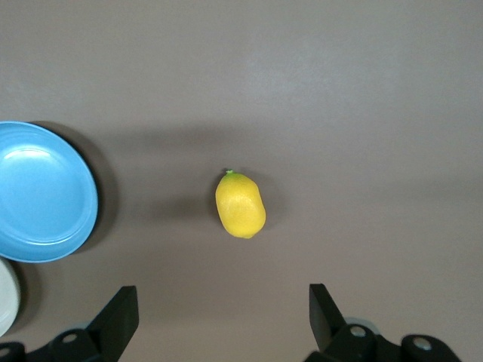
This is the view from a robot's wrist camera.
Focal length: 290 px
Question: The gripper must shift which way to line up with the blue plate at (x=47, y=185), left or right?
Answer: Looks like left.

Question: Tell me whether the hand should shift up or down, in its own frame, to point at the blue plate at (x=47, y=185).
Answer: Go up.

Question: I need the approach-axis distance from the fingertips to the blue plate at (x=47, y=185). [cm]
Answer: Approximately 24.9cm.

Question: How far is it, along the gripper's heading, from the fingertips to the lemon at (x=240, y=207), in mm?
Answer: Roughly 194mm.

